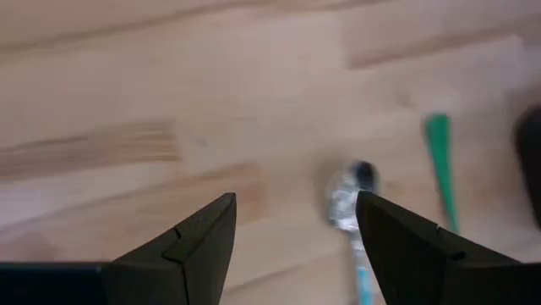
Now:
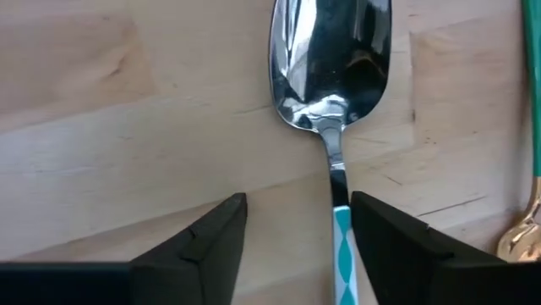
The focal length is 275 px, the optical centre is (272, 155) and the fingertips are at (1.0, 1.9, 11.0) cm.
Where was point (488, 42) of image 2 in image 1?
[420, 183]
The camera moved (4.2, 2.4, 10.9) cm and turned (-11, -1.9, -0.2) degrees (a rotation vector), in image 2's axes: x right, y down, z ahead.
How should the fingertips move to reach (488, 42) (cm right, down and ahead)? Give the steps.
Same point in image 1: (420, 183)
Lens distortion: small
Corrected for the turn = (420, 183) rotated by (11, 1.9, 0.2) degrees = (432, 131)
Disparity in y = 131 - 42 = 89 px
Pixels from centre = 131 - 155 = -24 px
Depth = (focal length * move down - pixels from centre * move ahead) / disparity = (275 * 2.4 - (-24) * 10.9) / 89 = (660 - (-261.6)) / 89 = 921.6 / 89 = 10.4 cm
Right of the camera = (x - centre x) * depth / focal length = (488 - 272) * 10.4 / 275 = 8.2 cm
Down from the camera = (y - centre y) * depth / focal length = (42 - 155) * 10.4 / 275 = -4.3 cm
Offset = (right, down, depth) - fingertips = (8.2, -4.3, 10.4) - (1.0, 1.9, 11.0) = (7.2, -6.2, -0.6) cm
Between the fingers? no
